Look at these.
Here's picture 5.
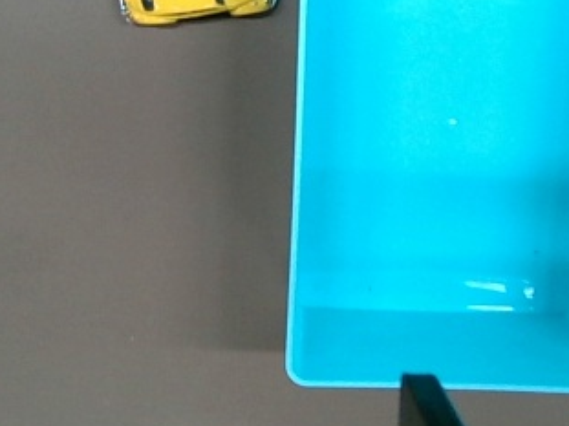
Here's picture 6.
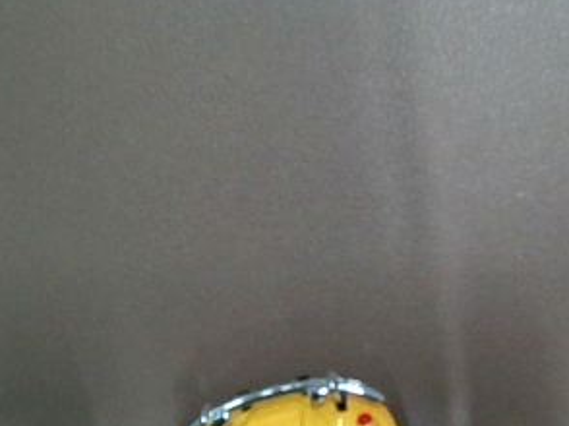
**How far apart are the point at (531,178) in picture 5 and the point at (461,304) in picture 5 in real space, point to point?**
~111 mm

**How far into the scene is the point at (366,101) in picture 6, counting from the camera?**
~136 mm

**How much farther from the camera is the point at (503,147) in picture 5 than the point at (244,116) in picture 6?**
392 mm

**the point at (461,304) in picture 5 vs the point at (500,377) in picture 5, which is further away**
the point at (461,304) in picture 5

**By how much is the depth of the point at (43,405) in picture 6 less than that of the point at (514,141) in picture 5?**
383 mm

